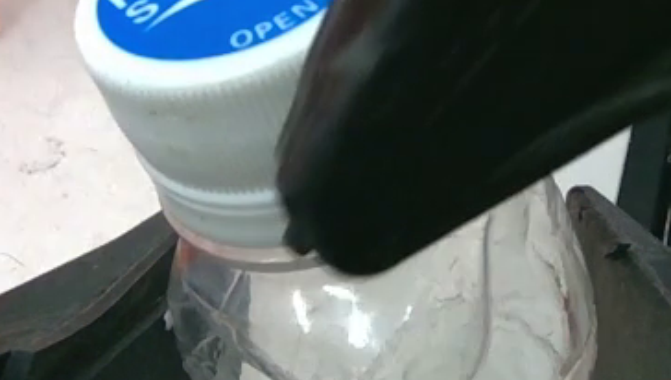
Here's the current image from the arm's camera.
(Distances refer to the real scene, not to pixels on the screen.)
Next, the distance between pixel [260, 11] and pixel [142, 189].
They're about 37.7 cm apart.

Out of pixel [172, 82] and pixel [142, 189], which is closer in?
The closer one is pixel [172, 82].

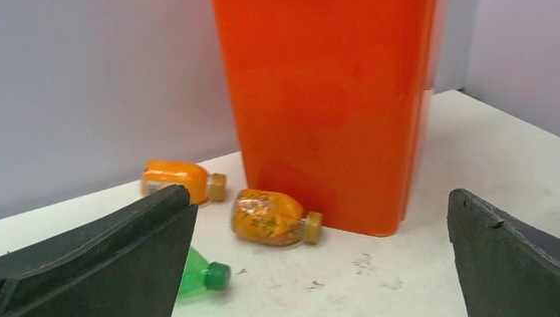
Next, the distance between pixel [502, 307] and pixel [160, 269].
They're about 9.0 cm apart.

Out of pixel [386, 224] and pixel [409, 130], which is closer in?
The closer one is pixel [409, 130].

